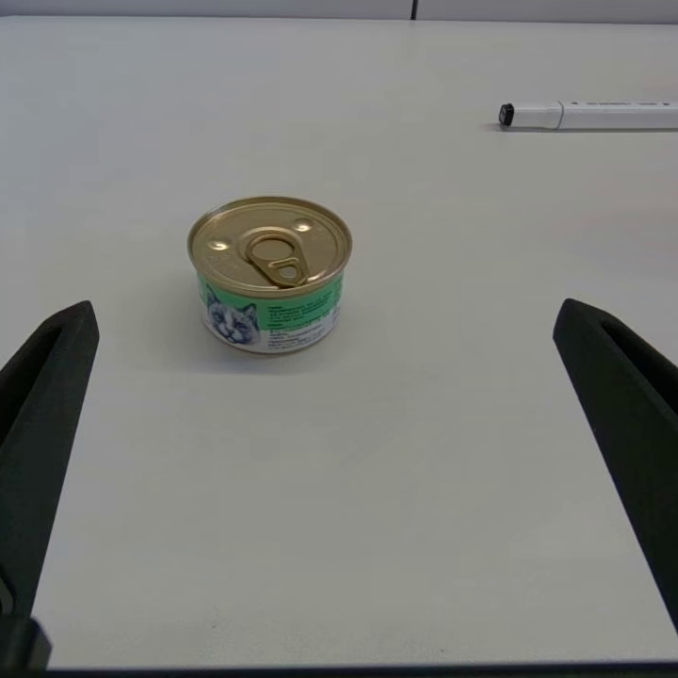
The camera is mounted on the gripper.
- What does the small tin measure across?
- about 54 millimeters
